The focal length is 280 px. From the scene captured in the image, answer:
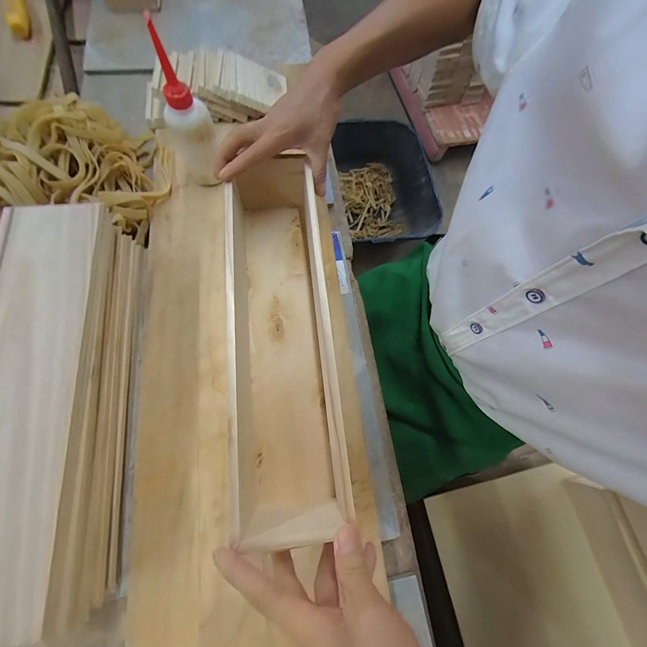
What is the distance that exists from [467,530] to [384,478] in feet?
1.171

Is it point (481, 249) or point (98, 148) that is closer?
point (481, 249)

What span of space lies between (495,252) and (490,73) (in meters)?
0.181

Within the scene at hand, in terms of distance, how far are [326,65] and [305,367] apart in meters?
0.328

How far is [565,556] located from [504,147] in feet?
2.394

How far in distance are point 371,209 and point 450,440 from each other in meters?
1.109

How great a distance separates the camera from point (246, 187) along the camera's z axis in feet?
1.200

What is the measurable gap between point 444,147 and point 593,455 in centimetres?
153.0

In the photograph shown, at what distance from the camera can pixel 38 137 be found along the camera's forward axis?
0.356 m

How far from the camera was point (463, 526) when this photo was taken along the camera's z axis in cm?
53.4

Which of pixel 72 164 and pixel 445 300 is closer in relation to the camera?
pixel 445 300

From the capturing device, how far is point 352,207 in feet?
4.059

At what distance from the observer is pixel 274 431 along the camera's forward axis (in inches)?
12.47

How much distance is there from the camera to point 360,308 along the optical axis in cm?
39.7

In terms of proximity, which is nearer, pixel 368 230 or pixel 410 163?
pixel 368 230

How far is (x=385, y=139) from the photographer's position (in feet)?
4.159

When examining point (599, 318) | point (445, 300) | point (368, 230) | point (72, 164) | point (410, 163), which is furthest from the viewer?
point (410, 163)

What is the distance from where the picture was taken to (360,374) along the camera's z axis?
362mm

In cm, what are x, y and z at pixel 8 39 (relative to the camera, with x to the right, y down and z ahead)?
(-55.4, -49.8, 48.9)

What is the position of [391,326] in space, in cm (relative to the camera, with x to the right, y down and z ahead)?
(11.0, 0.6, 45.1)

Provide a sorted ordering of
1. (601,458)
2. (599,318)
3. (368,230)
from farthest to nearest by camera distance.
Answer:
(368,230) > (601,458) > (599,318)

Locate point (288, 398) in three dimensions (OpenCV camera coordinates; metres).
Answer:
(-0.041, 0.088, 0.329)

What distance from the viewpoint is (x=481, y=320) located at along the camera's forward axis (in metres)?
0.262
